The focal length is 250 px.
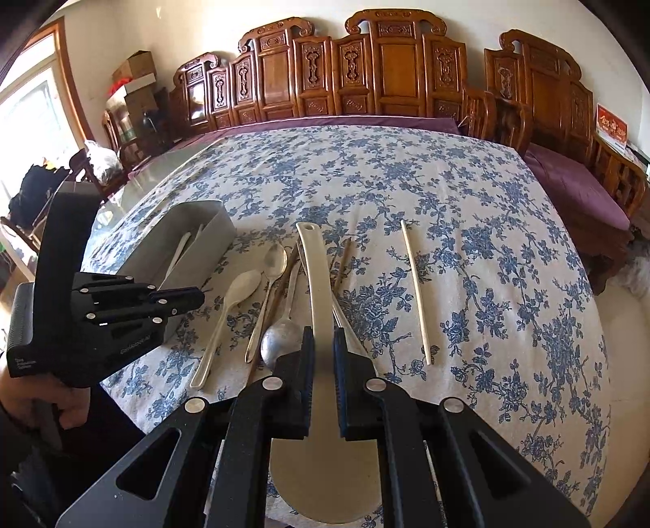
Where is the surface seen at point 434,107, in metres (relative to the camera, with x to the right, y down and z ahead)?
(0.550, -0.828, 0.954)

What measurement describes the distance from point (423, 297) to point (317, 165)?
0.35 m

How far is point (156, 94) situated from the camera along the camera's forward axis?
1351mm

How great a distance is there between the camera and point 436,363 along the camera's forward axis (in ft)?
0.63

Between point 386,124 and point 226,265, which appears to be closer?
point 226,265

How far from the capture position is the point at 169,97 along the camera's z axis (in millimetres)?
1388

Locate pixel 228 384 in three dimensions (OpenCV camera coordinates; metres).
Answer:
(-0.089, 0.103, 0.207)

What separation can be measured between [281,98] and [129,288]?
1479 millimetres

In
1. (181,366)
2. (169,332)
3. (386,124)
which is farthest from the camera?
(386,124)

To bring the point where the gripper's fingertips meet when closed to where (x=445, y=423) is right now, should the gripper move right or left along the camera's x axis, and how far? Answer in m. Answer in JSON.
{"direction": "right", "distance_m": 0.036}

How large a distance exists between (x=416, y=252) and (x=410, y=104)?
1.14m

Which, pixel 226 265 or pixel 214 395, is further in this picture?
pixel 226 265

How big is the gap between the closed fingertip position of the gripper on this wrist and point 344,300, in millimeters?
125

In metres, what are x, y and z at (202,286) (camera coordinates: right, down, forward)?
(-0.155, 0.016, 0.293)

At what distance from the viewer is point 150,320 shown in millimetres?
138

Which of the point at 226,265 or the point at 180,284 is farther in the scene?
the point at 226,265

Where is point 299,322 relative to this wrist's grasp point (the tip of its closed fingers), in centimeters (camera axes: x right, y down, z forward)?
(-2.5, 1.1, 11.3)

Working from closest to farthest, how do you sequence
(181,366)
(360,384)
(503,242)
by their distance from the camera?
(360,384)
(181,366)
(503,242)

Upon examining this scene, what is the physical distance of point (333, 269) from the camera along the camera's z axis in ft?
0.93

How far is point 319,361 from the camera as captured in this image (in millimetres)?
117

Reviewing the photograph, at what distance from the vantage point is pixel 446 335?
209mm

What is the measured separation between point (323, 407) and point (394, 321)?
0.14m

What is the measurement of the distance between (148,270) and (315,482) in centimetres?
36.0

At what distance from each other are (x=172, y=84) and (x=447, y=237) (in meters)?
2.29

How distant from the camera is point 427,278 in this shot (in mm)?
254

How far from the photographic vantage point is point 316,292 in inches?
5.08

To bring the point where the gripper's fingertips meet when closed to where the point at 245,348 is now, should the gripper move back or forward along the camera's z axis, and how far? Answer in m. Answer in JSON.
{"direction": "forward", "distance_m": 0.101}
